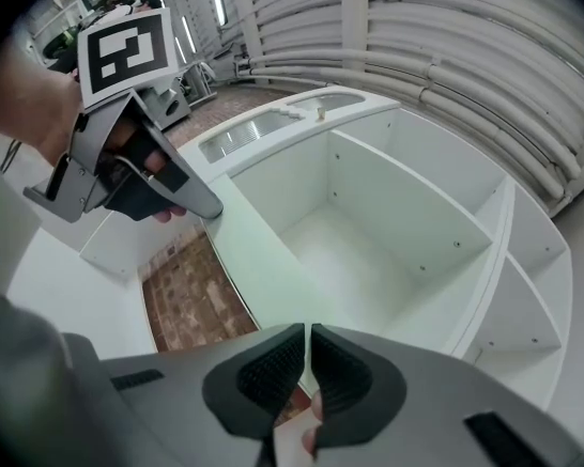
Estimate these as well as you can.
### Depth to point column 411, row 258, please. Report lengths in inches. Roughly is fine.
13

### How far off is point column 205, row 117 from whoever took this picture, in inches? Roughly is fine.
62

### Does point column 448, row 254 or point column 378, row 333 sit farther from the camera?
point column 378, row 333

### Is point column 297, row 291 nearer the camera than point column 379, row 223 is?
yep

### How far would I have to move to get from point column 379, row 223 to point column 411, row 258 in a straight line, in inches? Roughly is fine.
5

### Could you estimate how far point column 384, row 308 is from the camera, in inches? Roughly is fine.
13

